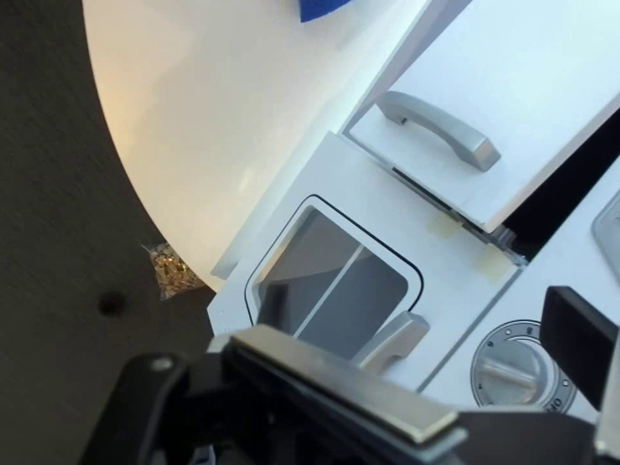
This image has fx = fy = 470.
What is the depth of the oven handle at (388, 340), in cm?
32.2
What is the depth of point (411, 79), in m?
0.380
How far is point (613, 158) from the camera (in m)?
0.279
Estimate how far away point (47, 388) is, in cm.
145.3
